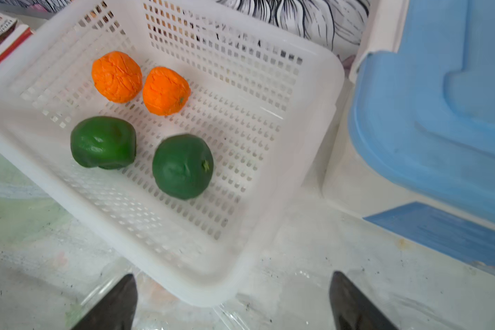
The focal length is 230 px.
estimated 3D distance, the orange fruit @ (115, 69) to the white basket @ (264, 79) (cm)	20.8
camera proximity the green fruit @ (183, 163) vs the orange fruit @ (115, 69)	green fruit
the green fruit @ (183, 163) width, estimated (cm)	6.7
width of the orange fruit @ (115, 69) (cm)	6.5
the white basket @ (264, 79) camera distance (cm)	32.4
